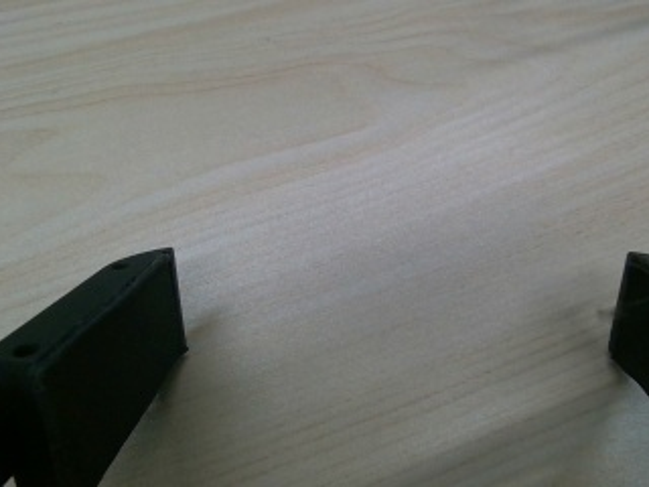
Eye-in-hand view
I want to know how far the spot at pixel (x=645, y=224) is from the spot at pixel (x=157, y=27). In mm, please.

It's about 160mm.

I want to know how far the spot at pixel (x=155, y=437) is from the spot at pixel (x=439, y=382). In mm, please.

It's about 60mm.

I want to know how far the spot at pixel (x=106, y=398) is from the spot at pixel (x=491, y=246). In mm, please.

It's about 87mm.

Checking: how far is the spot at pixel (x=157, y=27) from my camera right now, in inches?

About 5.9in.

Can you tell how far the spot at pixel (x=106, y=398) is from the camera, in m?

The depth is 0.067m.

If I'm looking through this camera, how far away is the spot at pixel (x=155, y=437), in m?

I'd estimate 0.092m.

